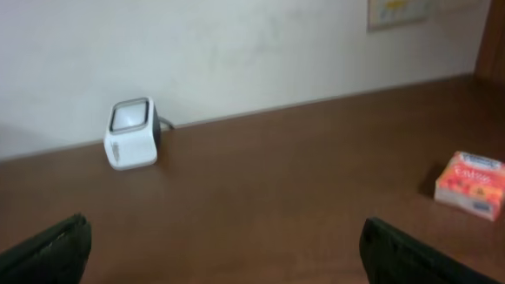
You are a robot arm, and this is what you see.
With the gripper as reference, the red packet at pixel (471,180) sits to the right.
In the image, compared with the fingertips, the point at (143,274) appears lower.
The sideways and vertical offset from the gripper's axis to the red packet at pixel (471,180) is 26.8 centimeters to the right and 10.9 centimeters down.
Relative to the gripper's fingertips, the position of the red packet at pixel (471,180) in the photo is higher.
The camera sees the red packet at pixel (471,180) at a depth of 30.4 centimeters.
